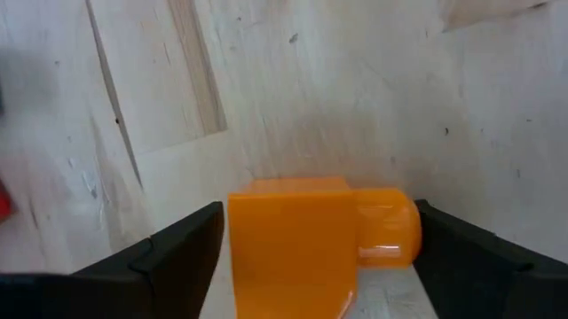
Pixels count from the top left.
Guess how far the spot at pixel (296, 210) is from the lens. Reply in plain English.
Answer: It's 3.1 inches away.
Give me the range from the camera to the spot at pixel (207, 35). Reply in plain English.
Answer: The depth is 4.3 inches.
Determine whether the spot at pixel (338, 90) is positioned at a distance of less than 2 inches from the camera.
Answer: No.
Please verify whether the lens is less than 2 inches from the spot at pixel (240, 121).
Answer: No.
